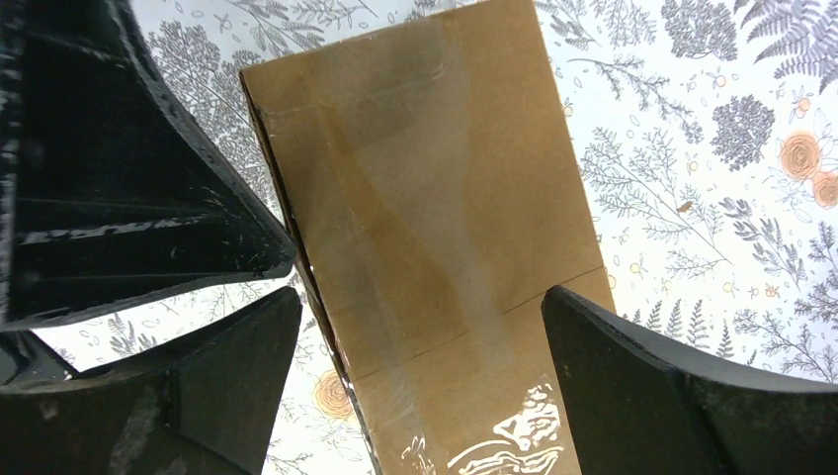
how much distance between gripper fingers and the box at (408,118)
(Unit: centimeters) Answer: 6.4 cm
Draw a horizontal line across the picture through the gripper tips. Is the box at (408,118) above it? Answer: yes
